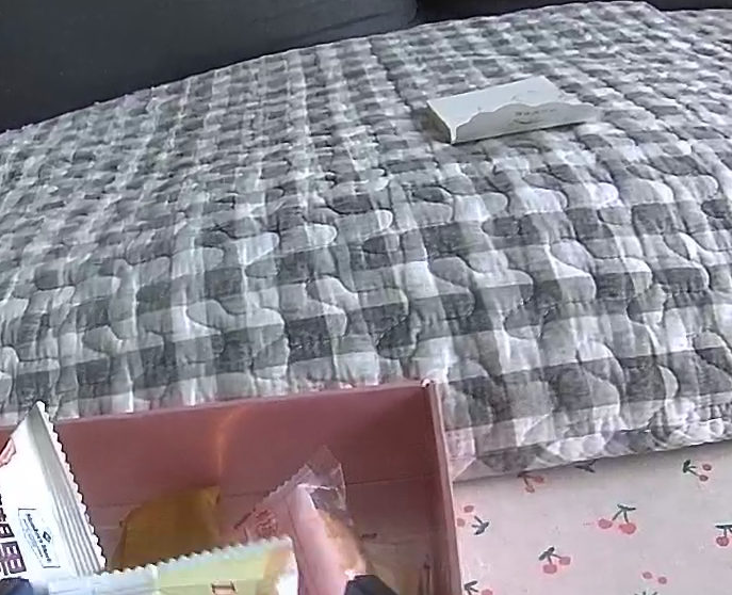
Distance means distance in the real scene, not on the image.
The spot at pixel 278,175 lies at a distance from the spot at pixel 53,113 of about 16.5 inches.
The spot at pixel 718,149 lies at a distance from the spot at pixel 694,352 of about 4.6 inches.
The spot at pixel 567,214 lies at a distance from the spot at pixel 64,0 of about 23.1 inches.
In this photo, of the spot at pixel 718,149 and the spot at pixel 64,0, the more distant one is the spot at pixel 64,0.
The image puts the spot at pixel 278,175 at a depth of 16.2 inches.
Between the spot at pixel 53,113 and the spot at pixel 694,352, the one more in the foreground is the spot at pixel 694,352.
As for the spot at pixel 502,537 and the spot at pixel 567,214, the farther away is the spot at pixel 567,214.
